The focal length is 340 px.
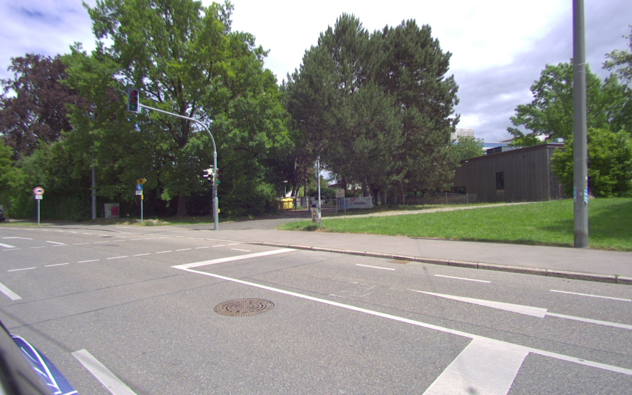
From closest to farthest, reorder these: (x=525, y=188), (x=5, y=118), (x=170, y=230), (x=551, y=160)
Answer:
1. (x=170, y=230)
2. (x=551, y=160)
3. (x=525, y=188)
4. (x=5, y=118)

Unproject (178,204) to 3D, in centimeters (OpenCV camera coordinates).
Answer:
(-1385, 64, 3399)

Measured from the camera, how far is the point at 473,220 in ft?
51.3

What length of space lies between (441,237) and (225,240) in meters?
8.52

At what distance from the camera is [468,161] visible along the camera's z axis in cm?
3645

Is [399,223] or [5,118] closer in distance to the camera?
[399,223]

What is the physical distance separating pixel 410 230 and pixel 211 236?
8.99 m

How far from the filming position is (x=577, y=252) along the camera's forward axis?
876cm

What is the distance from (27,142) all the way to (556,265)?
5133 centimetres

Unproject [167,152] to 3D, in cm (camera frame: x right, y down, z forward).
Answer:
(-1245, -366, 2824)

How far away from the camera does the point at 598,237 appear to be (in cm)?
1026

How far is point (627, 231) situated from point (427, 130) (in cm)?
1675

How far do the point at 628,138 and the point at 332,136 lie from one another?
1829cm

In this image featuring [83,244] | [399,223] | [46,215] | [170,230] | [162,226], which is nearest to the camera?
[83,244]

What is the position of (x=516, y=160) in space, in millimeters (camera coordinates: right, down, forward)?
(17831, -3211, 30277)

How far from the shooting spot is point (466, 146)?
62.1 metres

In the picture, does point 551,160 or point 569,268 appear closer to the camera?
point 569,268

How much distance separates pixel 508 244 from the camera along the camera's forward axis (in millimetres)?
10141

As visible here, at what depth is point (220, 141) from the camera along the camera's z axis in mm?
23852

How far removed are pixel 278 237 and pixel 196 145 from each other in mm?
12836

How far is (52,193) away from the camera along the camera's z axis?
97.9 ft

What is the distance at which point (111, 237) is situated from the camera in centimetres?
1680

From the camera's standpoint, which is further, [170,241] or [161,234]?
[161,234]
